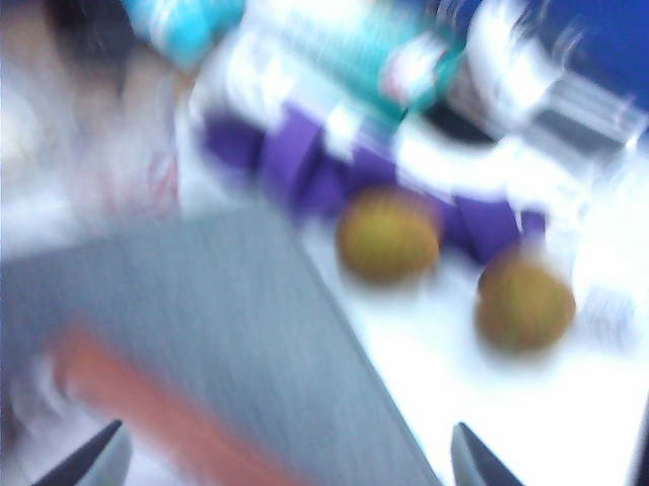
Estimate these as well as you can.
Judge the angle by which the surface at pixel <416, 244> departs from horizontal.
31°

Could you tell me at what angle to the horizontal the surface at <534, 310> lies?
28°

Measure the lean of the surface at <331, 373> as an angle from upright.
87°

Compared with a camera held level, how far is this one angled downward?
48°

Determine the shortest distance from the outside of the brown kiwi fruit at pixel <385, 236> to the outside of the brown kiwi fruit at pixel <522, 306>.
36 millimeters

